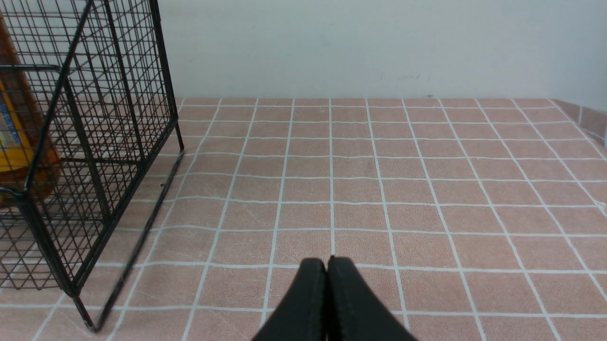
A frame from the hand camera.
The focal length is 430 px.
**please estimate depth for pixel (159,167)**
18.1 inches

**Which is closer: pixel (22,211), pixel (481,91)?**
pixel (22,211)

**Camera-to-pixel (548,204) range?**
16.3 inches

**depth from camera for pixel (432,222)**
15.4 inches

